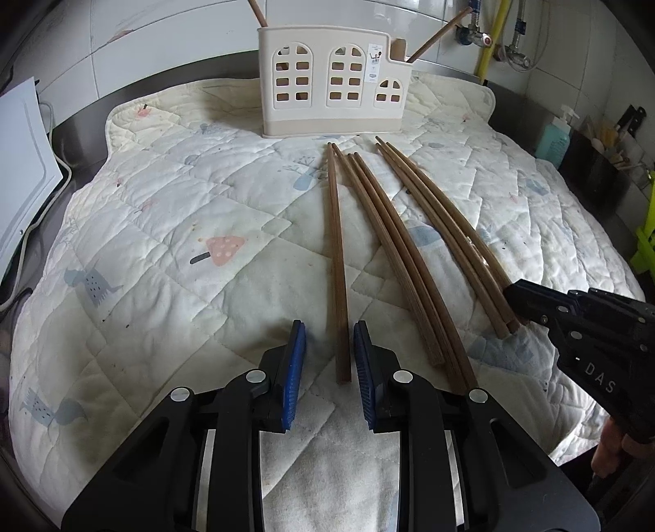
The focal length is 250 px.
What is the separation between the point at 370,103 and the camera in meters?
0.266

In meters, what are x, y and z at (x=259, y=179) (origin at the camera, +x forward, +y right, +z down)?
(0.211, -0.063, -0.076)

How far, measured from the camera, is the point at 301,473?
0.081m

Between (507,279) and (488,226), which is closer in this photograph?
(507,279)

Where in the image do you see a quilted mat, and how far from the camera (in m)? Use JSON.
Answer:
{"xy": [163, 204], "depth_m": 0.188}

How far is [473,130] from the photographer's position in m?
0.382

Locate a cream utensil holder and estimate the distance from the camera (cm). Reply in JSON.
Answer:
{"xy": [331, 82], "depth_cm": 23.4}

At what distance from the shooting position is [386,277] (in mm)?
153

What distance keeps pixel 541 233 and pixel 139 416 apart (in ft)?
1.149

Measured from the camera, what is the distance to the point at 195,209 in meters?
0.182

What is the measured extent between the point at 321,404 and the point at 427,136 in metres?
0.360

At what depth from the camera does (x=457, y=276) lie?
0.153 metres

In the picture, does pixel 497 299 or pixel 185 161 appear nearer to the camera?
pixel 497 299

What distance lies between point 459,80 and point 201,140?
488 mm

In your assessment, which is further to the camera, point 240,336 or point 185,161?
point 185,161

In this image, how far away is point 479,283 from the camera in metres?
0.145

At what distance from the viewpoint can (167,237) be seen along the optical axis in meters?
0.161

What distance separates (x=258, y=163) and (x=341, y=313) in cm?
17.8

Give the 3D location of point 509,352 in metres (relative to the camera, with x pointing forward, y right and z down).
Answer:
(0.118, 0.109, 0.054)
